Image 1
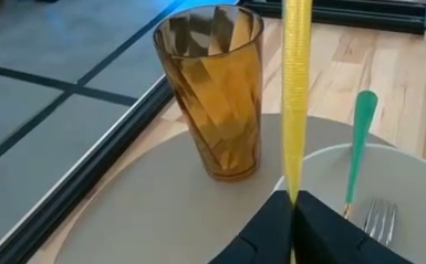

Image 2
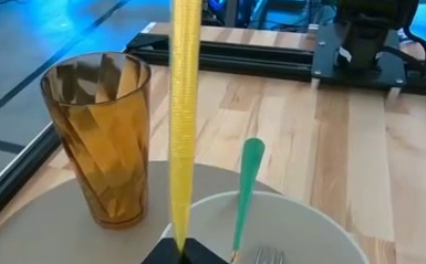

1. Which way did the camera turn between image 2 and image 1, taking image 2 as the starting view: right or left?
left
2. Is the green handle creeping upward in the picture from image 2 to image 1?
yes
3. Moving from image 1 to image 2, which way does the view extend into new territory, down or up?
up
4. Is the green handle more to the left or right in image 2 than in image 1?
left
